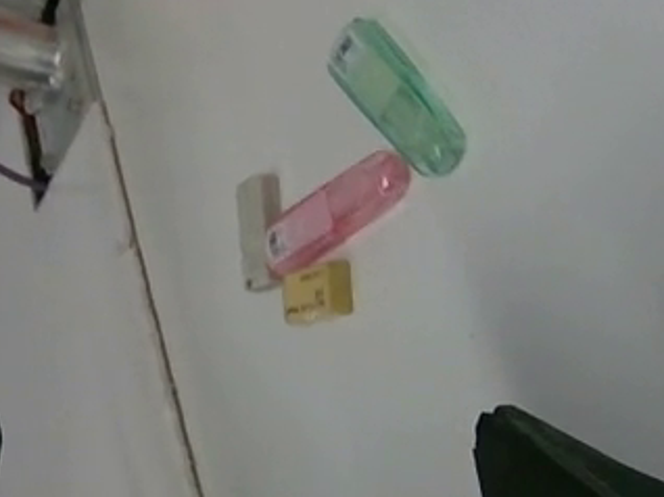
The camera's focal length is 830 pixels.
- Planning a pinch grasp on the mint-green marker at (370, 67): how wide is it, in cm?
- The estimated width of the mint-green marker at (370, 67) is 2.5 centimetres.
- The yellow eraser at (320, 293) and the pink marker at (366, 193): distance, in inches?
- The segment joining the yellow eraser at (320, 293) and the pink marker at (366, 193) has a length of 1.9 inches.
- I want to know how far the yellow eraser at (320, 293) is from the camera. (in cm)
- Looking through the camera, the yellow eraser at (320, 293) is about 35.1 centimetres away.
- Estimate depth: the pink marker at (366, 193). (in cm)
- The estimated depth of the pink marker at (366, 193) from the camera is 33.3 centimetres.
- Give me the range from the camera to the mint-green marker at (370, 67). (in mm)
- From the viewpoint of this photo, the mint-green marker at (370, 67) is 331 millimetres away.
